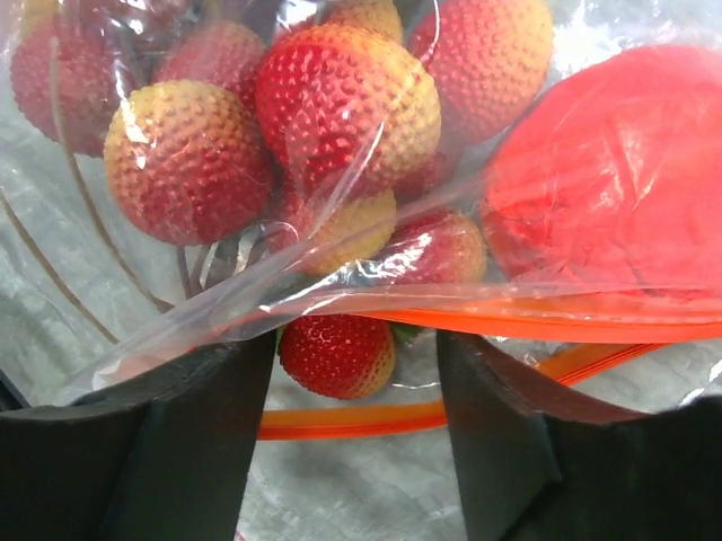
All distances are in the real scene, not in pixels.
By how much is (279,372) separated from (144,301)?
6.6cm

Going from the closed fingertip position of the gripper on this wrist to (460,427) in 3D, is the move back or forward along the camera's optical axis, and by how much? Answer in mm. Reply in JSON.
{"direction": "back", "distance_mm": 42}

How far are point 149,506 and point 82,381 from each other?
0.457 ft

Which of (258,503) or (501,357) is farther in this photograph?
(258,503)

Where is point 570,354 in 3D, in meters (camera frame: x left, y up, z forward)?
(-0.070, -0.030, 0.154)

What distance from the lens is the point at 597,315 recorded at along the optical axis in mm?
120

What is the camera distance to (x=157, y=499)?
7.0 cm

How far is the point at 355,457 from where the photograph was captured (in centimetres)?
16.5

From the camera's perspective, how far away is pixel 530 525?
6.9 cm

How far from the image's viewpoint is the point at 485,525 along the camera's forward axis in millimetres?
86

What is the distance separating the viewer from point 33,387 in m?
0.189

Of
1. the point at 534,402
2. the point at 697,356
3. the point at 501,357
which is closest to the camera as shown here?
the point at 534,402

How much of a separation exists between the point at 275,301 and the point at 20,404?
15.4 centimetres

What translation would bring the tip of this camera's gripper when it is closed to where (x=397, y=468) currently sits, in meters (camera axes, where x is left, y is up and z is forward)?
(-0.016, -0.055, 0.013)

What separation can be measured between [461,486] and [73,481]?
0.273 ft

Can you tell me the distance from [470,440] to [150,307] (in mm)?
145

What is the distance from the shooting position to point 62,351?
0.618ft

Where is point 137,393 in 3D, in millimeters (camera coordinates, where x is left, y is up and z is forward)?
(42, -23, 79)

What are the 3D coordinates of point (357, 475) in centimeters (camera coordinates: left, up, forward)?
(0.5, -7.7, 16.4)

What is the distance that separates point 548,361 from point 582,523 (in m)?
0.109

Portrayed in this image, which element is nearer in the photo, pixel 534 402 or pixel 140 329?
pixel 534 402

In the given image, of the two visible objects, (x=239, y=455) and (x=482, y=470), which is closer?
(x=482, y=470)

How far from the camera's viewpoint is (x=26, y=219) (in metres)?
0.197

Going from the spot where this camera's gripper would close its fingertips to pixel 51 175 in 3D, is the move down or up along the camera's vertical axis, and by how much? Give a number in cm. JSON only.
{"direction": "up", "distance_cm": 6.0}

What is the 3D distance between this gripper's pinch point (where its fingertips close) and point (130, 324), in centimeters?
10.1

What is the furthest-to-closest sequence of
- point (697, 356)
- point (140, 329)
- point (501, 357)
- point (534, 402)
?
point (140, 329), point (697, 356), point (501, 357), point (534, 402)

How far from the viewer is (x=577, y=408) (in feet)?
0.232
